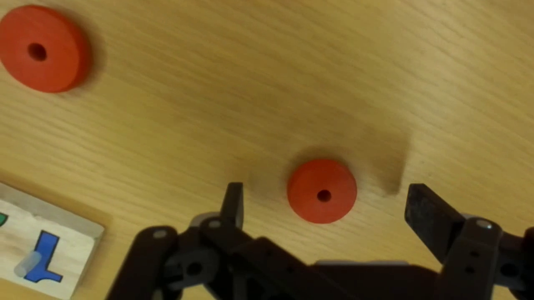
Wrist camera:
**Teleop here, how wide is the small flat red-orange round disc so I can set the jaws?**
About 37mm.

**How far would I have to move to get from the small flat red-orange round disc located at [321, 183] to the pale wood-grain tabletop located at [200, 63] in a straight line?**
About 85mm.

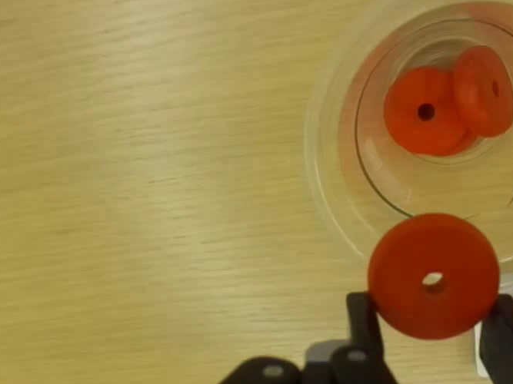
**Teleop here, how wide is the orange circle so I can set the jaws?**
About 37mm.

